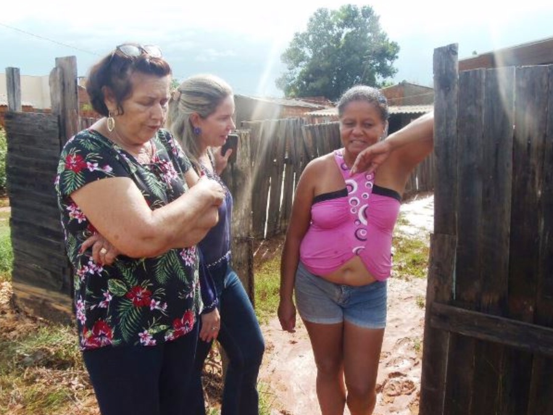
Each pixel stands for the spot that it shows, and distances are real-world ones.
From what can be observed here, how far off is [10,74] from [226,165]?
2.94 metres

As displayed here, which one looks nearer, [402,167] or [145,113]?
[145,113]

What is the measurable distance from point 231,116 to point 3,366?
2.83 meters

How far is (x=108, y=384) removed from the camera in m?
1.69

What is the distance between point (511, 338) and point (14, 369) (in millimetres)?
3420

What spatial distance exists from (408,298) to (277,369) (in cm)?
191

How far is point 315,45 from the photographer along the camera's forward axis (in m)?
43.7

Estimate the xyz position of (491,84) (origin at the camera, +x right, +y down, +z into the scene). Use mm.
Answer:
(852, -488, 2003)

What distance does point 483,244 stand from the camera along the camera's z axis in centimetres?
209

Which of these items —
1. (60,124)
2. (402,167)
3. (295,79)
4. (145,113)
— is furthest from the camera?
(295,79)

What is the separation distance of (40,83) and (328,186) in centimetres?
4817

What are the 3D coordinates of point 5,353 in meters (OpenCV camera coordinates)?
(-2.17, 1.17, 3.99)

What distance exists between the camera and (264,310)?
15.7 ft

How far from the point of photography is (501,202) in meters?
2.03

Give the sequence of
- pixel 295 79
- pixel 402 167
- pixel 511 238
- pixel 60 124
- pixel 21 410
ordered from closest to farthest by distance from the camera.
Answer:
pixel 511 238 < pixel 402 167 < pixel 21 410 < pixel 60 124 < pixel 295 79

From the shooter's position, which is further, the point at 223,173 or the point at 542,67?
the point at 223,173

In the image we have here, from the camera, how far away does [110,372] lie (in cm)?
169

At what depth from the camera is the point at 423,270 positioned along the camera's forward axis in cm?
594

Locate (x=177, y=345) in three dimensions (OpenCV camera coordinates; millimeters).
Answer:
(-370, 515, 1865)

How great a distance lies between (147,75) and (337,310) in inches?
55.1

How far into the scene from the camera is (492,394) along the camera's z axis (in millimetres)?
2173

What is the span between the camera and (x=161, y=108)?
69.5 inches
